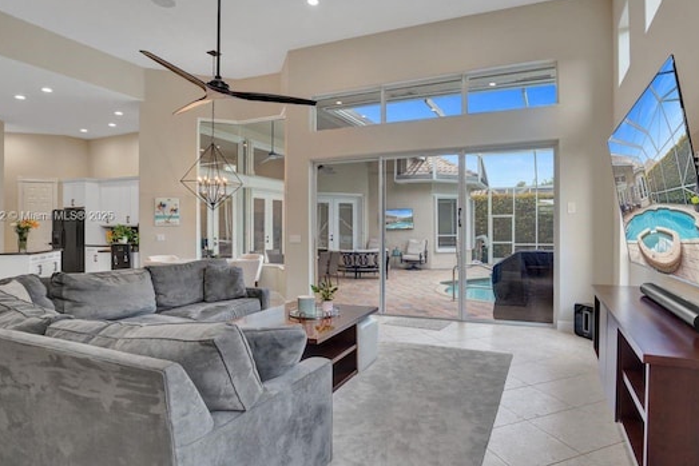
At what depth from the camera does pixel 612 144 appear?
2.99 meters

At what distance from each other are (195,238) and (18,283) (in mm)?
4114

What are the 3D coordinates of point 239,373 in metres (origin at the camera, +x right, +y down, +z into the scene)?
(-0.40, 0.52, 1.56)

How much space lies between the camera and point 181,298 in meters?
4.42

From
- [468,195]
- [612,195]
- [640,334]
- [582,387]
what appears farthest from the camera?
[468,195]

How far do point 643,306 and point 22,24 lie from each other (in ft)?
25.9

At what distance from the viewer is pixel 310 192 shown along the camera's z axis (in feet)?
20.6

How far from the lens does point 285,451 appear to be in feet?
5.93

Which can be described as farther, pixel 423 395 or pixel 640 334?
pixel 423 395

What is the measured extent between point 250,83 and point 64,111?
11.9 feet

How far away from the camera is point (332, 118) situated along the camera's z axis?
20.5ft

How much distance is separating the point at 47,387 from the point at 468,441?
2102mm

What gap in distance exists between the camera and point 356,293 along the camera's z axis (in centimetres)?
688

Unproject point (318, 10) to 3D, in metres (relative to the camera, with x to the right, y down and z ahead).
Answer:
(-0.39, -2.89, 5.13)

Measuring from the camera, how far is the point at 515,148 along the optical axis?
16.5ft

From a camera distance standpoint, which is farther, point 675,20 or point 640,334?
point 675,20

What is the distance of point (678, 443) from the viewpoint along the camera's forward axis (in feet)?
5.23

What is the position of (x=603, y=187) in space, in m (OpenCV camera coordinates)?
(2.98, -0.54, 4.52)

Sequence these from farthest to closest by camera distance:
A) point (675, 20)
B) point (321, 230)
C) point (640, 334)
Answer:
point (321, 230) → point (675, 20) → point (640, 334)

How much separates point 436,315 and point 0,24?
697 cm

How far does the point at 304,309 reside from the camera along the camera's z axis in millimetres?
3510

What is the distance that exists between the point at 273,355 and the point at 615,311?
209 cm

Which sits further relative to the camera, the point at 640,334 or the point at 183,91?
the point at 183,91
